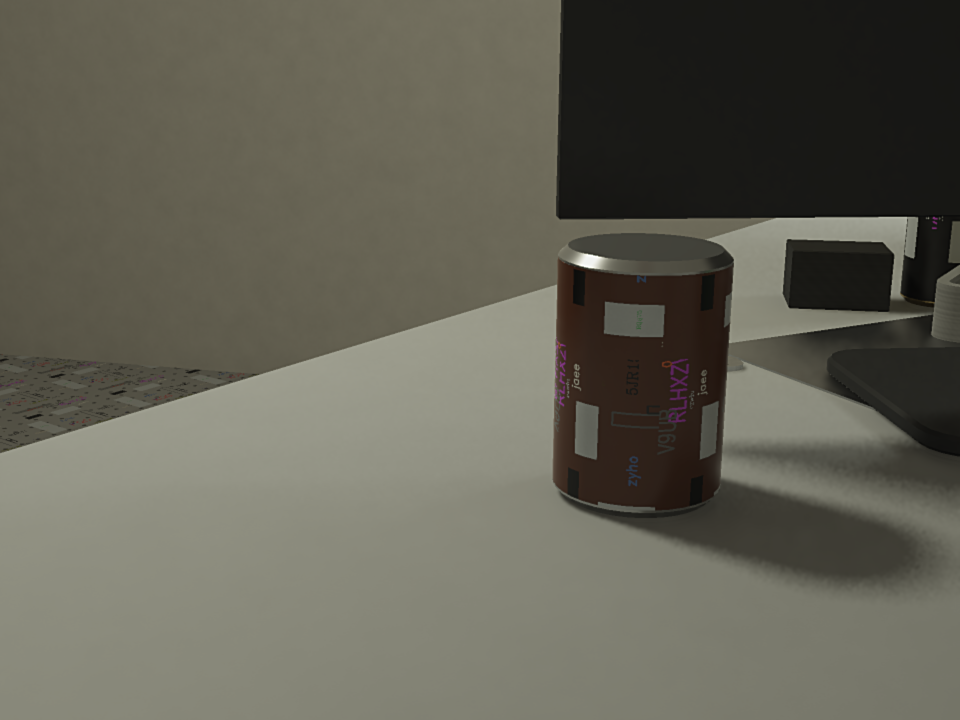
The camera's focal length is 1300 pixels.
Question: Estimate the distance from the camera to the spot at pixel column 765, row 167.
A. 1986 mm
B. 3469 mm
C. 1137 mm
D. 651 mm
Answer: D. 651 mm

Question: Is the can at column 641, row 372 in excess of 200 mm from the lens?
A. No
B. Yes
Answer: B. Yes

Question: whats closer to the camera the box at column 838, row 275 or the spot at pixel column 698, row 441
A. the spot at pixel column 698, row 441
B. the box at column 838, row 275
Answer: A. the spot at pixel column 698, row 441

